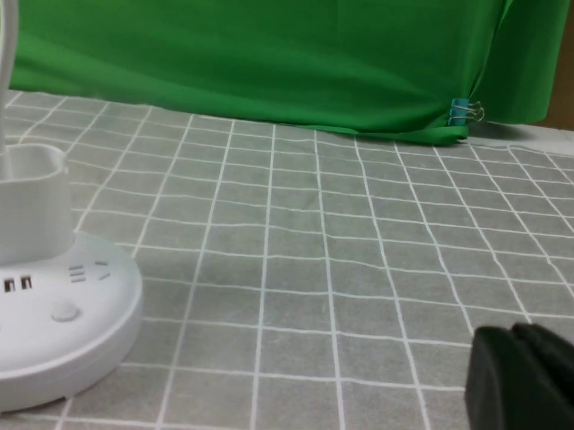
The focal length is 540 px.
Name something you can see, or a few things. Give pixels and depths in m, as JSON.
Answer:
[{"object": "blue binder clip", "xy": [463, 111], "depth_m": 0.629}]

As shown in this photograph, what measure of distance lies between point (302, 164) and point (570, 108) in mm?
402

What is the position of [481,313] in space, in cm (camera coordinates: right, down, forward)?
(13.8, 7.0, 37.9)

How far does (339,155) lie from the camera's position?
58.0cm

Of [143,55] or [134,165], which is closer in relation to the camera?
[134,165]

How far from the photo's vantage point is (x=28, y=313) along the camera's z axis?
0.974 ft

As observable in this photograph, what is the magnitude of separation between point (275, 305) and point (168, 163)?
21.8cm

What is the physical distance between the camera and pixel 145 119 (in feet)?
1.982

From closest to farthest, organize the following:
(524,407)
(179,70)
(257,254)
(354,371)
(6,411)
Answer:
1. (524,407)
2. (6,411)
3. (354,371)
4. (257,254)
5. (179,70)

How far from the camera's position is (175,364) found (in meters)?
0.311

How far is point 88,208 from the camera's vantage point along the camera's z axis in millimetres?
439

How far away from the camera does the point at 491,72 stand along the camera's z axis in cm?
63.9

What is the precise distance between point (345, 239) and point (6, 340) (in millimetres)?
252

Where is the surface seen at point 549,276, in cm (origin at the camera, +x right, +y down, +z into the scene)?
(21.0, 5.0, 42.7)

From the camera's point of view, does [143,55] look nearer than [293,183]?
No

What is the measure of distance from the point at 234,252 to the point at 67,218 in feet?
0.397

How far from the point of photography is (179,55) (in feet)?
2.011

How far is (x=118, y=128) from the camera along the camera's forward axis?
1.883 ft
